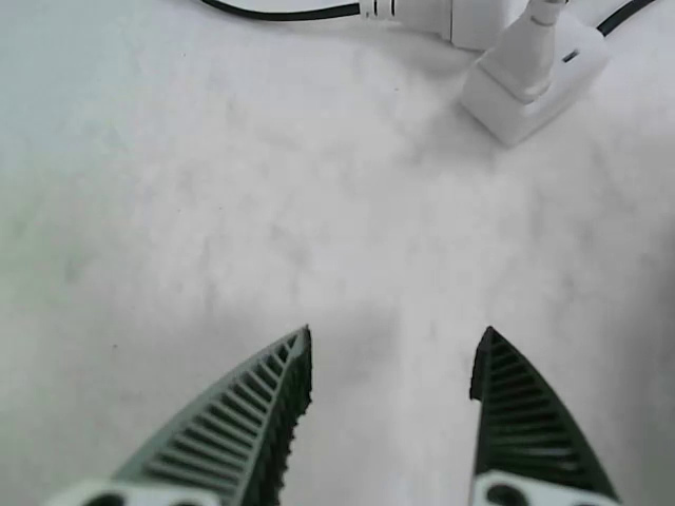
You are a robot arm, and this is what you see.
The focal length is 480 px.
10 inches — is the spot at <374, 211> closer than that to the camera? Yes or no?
yes
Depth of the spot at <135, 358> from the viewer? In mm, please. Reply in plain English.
Looking through the camera, the spot at <135, 358> is about 163 millimeters away.
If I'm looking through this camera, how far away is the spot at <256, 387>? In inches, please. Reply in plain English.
Looking through the camera, the spot at <256, 387> is about 4.1 inches away.
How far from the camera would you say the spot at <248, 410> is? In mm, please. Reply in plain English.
The depth of the spot at <248, 410> is 96 millimeters.
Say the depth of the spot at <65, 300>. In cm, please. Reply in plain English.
The z-distance from the camera to the spot at <65, 300> is 17.3 centimeters.
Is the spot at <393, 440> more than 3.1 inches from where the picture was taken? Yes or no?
yes
